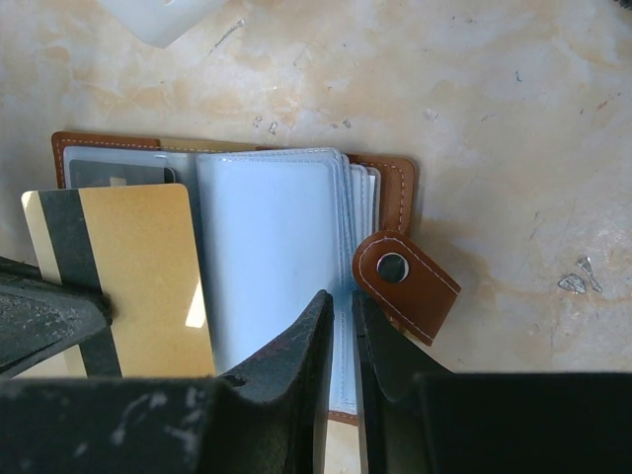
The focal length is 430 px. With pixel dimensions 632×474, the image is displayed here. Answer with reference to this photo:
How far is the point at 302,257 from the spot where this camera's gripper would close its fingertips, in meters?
0.021

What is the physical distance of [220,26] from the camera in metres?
0.158

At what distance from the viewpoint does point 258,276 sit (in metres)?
0.162

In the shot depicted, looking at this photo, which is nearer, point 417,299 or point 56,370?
point 417,299

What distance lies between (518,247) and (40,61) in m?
0.210

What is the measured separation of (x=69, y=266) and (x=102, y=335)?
0.028m

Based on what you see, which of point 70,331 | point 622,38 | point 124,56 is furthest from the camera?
point 124,56

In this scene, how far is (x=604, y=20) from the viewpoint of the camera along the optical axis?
0.110 m

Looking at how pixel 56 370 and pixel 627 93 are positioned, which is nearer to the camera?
pixel 627 93

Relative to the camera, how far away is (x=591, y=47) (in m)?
0.113

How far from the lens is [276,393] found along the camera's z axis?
64mm

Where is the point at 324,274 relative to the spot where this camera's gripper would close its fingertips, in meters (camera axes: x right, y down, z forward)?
(-0.007, -0.009, 0.001)

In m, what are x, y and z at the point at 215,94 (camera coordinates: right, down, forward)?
(-0.037, -0.054, 0.164)

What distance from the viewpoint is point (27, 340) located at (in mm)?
156

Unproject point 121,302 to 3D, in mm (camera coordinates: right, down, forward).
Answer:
(-71, 24, 163)

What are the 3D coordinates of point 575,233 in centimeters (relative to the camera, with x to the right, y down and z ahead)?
(8.0, -0.1, 12.4)

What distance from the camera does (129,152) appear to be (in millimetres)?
174

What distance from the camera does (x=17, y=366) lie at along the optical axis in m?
0.157

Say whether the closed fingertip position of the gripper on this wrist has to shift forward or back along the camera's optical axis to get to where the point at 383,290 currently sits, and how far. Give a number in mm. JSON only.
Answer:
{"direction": "back", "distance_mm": 19}

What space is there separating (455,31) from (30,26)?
0.590 feet

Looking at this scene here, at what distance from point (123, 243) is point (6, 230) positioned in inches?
4.44

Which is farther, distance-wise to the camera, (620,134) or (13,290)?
(13,290)

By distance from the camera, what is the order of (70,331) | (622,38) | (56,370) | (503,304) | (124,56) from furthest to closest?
(56,370), (124,56), (70,331), (503,304), (622,38)

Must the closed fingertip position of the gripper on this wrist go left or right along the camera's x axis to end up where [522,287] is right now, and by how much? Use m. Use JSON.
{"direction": "right", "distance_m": 0.057}

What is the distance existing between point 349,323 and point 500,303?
52mm

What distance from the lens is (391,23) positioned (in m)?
0.134

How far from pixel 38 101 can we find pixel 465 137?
0.187 metres
